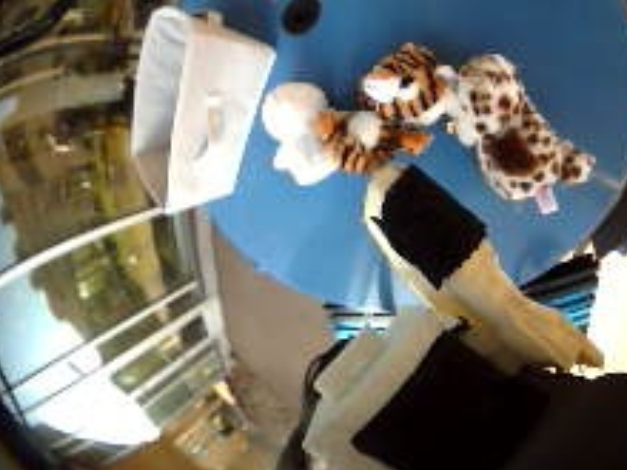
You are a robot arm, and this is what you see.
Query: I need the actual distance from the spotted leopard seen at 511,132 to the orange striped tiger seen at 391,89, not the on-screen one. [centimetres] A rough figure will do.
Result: About 12 centimetres
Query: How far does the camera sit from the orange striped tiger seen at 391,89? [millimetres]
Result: About 166 millimetres
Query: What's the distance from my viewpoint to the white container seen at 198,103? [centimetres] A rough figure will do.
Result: About 25 centimetres
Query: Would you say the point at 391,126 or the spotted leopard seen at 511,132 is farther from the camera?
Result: The point at 391,126
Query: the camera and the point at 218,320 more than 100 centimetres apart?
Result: Yes
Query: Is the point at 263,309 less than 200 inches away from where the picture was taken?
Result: Yes
